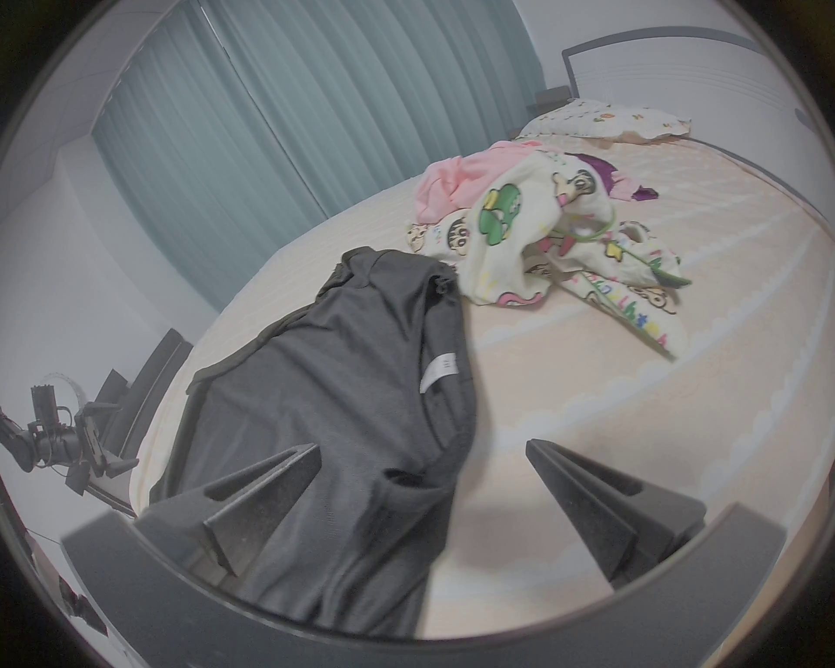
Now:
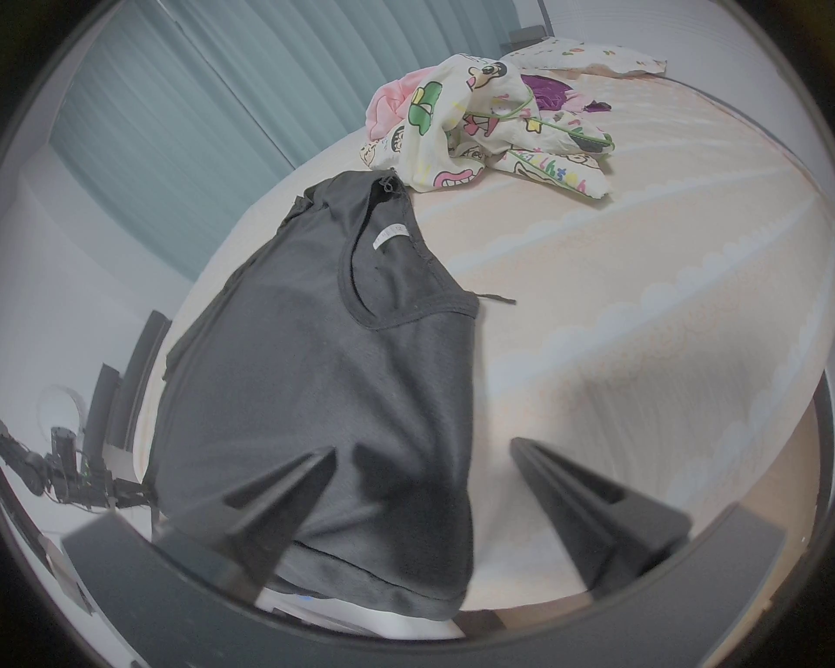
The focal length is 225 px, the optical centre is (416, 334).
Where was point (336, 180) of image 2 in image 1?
[381, 257]
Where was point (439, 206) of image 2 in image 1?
[502, 331]
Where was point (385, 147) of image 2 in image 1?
[437, 238]
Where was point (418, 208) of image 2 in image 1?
[477, 328]
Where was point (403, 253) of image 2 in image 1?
[468, 397]
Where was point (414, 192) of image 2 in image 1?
[471, 303]
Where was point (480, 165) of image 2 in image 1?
[548, 283]
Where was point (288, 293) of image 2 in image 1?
[326, 400]
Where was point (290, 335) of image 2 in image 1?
[332, 461]
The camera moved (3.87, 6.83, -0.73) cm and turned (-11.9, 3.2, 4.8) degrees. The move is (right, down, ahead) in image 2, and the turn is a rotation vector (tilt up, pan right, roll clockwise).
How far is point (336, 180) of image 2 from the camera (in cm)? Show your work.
Match in image 1: (381, 257)
Lens distortion: too large to triangulate
Depth by eye ≈ 27.2 cm
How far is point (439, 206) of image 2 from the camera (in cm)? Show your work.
Match in image 1: (502, 331)
Lens distortion: too large to triangulate
Depth by eye ≈ 18.3 cm
